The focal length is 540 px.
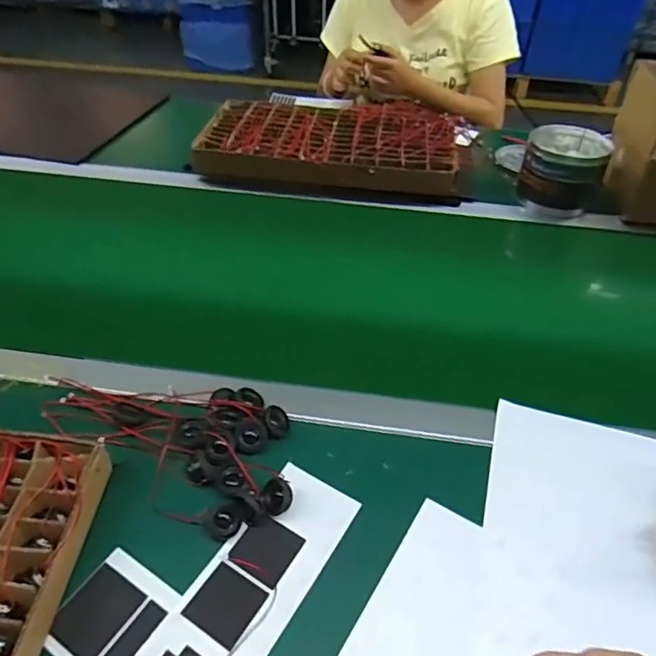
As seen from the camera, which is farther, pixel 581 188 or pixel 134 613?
pixel 581 188

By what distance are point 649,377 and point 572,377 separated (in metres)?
0.181

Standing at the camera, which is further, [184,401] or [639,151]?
[639,151]

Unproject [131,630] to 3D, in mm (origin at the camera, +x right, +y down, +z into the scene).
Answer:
(-150, 232, 410)

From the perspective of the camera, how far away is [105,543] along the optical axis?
467 millimetres

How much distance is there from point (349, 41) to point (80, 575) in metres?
1.263

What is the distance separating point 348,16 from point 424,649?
4.288 feet

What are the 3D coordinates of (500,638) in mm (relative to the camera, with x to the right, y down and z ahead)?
(132, 237, 408)

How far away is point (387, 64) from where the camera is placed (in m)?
1.127

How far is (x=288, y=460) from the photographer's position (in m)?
0.523

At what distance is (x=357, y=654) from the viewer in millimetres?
405

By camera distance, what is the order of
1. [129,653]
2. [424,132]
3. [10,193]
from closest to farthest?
1. [129,653]
2. [424,132]
3. [10,193]

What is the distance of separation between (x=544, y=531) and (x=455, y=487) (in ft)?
0.275

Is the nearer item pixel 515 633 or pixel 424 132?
pixel 515 633

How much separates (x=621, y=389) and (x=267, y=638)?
1331 mm

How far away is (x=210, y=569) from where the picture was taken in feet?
1.466

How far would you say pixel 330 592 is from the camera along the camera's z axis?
17.16 inches

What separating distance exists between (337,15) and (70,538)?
1.278 metres

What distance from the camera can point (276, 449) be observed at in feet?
1.735

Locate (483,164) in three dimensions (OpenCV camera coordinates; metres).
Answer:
(0.291, -0.306, 1.001)

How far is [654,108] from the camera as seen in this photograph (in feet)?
2.599

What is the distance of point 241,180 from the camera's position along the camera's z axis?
0.971m

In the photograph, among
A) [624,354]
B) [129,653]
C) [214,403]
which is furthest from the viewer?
[624,354]
